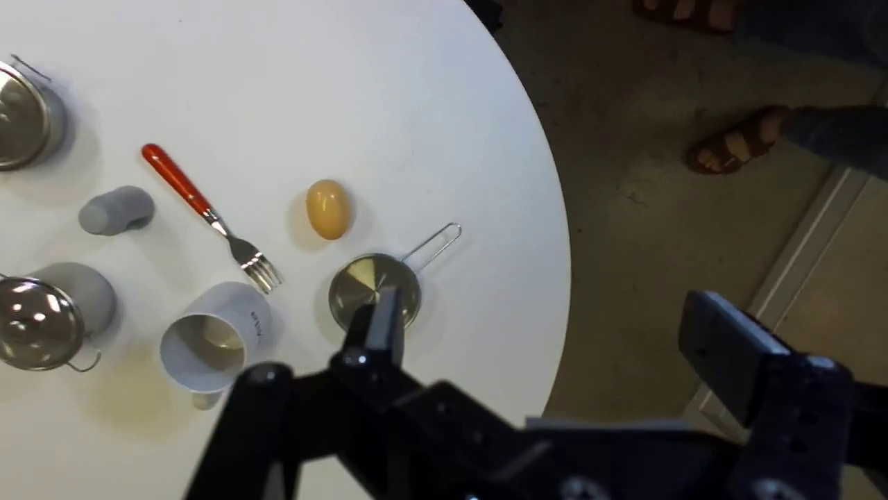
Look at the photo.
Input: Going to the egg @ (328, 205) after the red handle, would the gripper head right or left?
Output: right
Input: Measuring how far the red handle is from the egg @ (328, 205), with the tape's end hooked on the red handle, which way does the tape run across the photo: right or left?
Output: right
